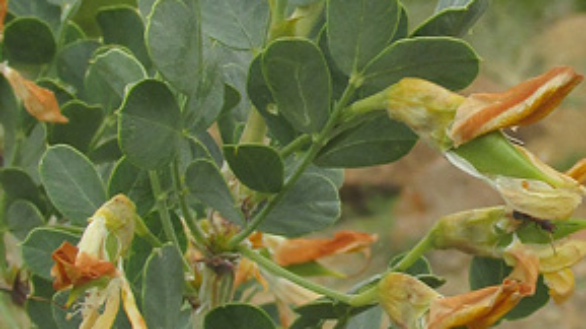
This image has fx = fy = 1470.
What distance is the pea-like flower at (493, 139) from the camera at, in m? Just the number.
0.196

Estimate the actual length of the pea-like flower at (493, 139). Measure in m. Just the number.
0.028

